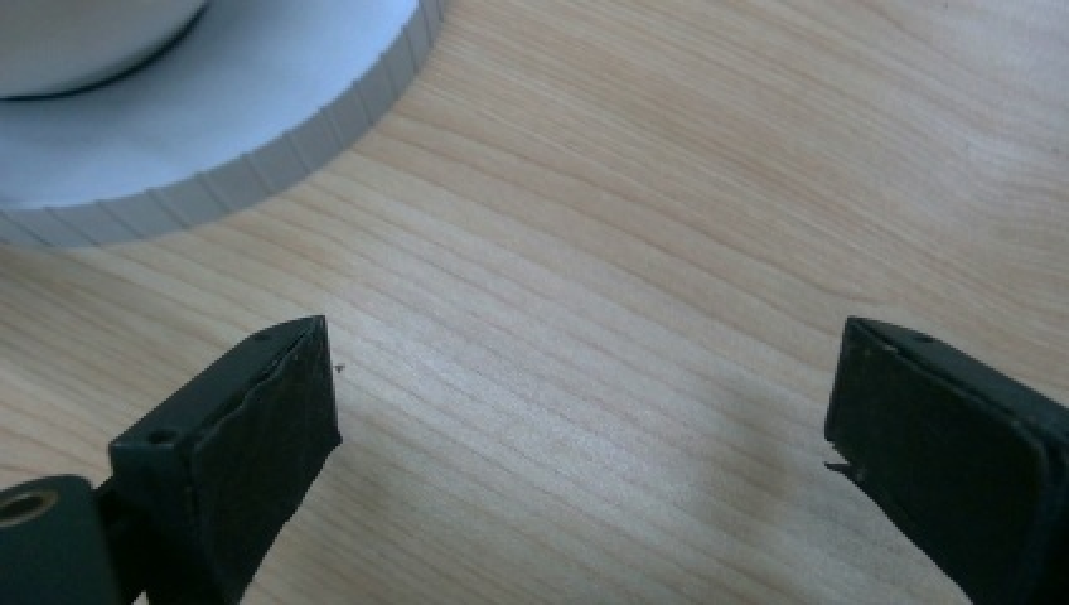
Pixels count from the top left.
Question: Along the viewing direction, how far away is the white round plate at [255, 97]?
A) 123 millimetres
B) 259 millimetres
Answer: A

